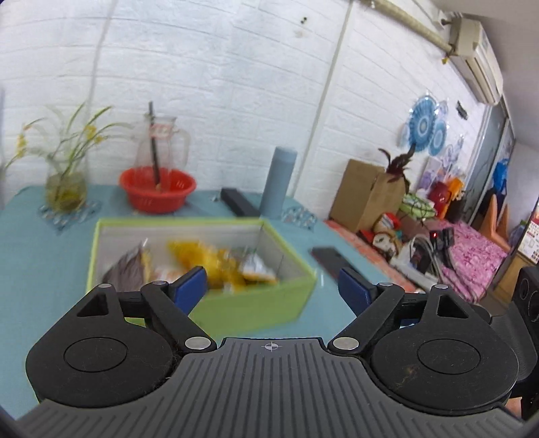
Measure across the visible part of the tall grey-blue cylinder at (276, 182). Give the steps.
True span ≈ 5.8 cm
Endpoints: (266, 180), (288, 185)
Apparent span = √((288 − 266)² + (185 − 180)²) = 23 px
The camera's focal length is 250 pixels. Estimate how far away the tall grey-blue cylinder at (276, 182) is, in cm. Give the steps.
Depth = focal length × true span ÷ apparent span = 250 × 5.8 ÷ 23 = 63.0 cm
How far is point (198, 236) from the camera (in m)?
0.390
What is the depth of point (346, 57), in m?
0.715
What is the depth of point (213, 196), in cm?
70.1
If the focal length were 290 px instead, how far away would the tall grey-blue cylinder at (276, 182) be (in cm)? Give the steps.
Depth = focal length × true span ÷ apparent span = 290 × 5.8 ÷ 23 = 73.1 cm
